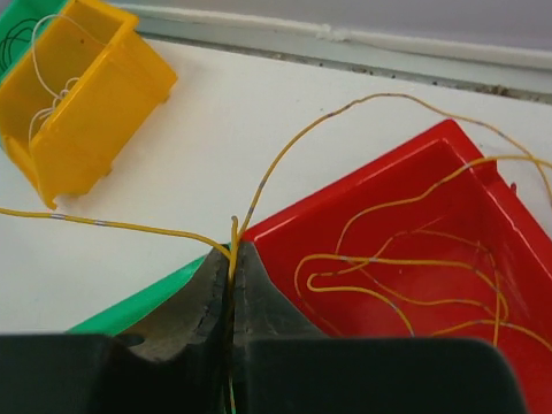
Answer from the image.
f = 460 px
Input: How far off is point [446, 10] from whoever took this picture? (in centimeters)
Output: 31.1
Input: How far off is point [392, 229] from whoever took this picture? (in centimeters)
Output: 25.4
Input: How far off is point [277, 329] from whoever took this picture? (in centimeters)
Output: 7.9
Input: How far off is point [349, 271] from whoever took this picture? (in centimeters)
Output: 26.5
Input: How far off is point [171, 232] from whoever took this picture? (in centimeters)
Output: 36.1
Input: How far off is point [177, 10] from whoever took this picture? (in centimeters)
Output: 49.0
